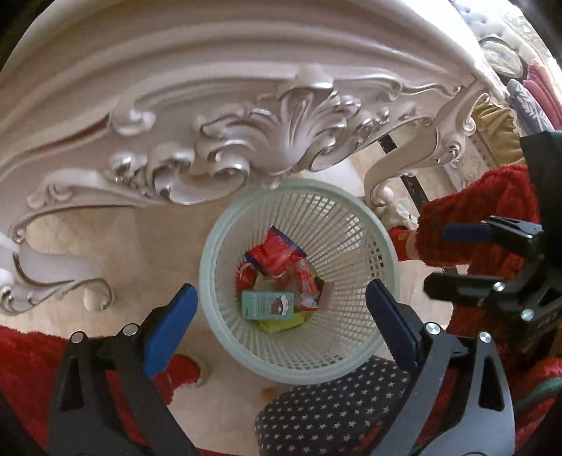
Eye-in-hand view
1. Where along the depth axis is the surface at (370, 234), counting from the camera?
0.291 metres.
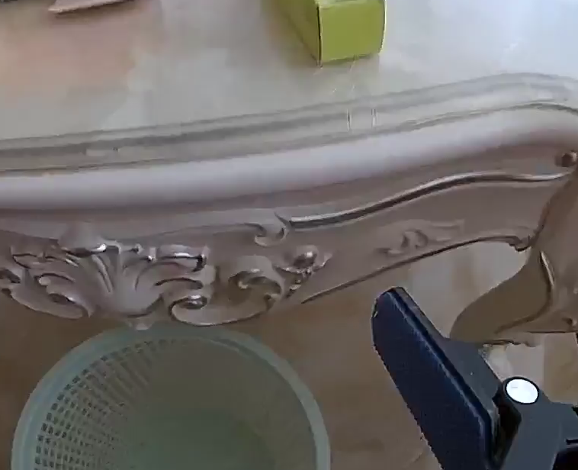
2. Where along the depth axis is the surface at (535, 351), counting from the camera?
0.618 metres.
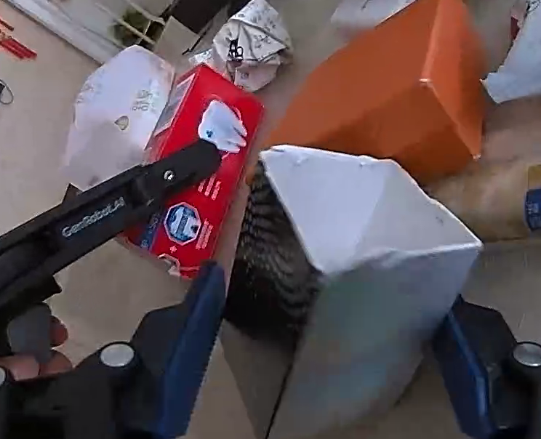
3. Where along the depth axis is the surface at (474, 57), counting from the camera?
0.119 metres.
